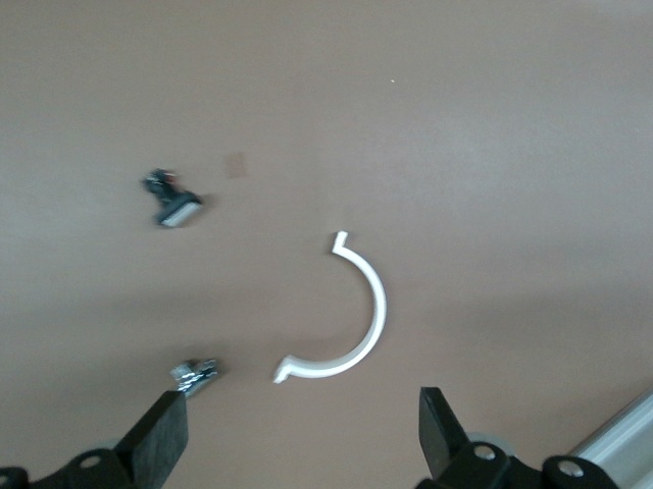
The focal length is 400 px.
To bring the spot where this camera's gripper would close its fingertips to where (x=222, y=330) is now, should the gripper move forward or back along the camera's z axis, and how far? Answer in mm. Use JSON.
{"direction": "forward", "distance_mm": 314}

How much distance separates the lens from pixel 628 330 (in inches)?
20.42

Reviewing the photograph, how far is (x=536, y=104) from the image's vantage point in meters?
0.492

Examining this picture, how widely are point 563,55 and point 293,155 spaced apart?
36.2 cm

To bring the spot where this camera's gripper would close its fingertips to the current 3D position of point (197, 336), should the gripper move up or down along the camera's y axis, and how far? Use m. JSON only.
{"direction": "down", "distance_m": 0.044}

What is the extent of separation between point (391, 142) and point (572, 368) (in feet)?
1.246

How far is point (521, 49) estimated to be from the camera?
486 mm

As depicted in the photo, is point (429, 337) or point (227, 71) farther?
point (429, 337)

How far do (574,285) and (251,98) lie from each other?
47.1cm

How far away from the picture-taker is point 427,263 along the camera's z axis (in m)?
0.493

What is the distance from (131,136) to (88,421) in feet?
1.134

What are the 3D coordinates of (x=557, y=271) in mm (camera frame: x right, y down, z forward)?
(294, 29, 507)

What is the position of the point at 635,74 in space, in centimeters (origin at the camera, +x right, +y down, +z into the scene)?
(38.8, -22.2, 49.9)

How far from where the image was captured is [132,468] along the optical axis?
112 millimetres

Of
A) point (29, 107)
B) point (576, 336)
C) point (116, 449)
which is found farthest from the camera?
point (576, 336)

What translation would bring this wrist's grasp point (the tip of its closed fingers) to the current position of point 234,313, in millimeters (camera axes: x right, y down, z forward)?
(-105, 16, 314)

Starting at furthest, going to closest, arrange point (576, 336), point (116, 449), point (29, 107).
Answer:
point (576, 336) → point (29, 107) → point (116, 449)

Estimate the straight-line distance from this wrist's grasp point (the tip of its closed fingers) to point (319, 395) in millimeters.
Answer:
350

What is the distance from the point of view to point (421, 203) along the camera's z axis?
0.488 metres

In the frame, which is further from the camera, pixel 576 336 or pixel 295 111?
pixel 576 336

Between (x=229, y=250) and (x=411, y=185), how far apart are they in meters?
0.235

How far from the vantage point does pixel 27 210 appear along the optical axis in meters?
0.453

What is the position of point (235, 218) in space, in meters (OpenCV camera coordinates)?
(-0.113, -0.036, 0.472)

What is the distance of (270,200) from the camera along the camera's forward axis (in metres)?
0.474

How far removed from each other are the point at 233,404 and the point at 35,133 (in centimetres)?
39.3

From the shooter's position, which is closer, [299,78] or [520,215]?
[299,78]

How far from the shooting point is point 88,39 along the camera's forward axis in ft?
1.468
